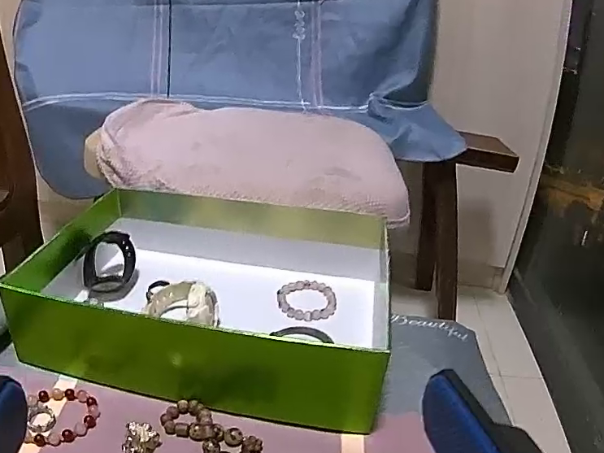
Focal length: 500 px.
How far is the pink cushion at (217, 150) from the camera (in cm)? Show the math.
Actual size: about 37.2 cm
Opposite edges: (100, 134), (400, 176)
Size in pixels = sqrt((400 - 100)^2 + (176 - 134)^2) = 303 px
Distance from the camera = focal length * actual size / size in pixels = 500 * 37.2 / 303 = 61.4 cm
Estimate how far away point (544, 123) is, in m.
1.020
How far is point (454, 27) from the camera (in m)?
0.973
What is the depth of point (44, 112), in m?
0.981
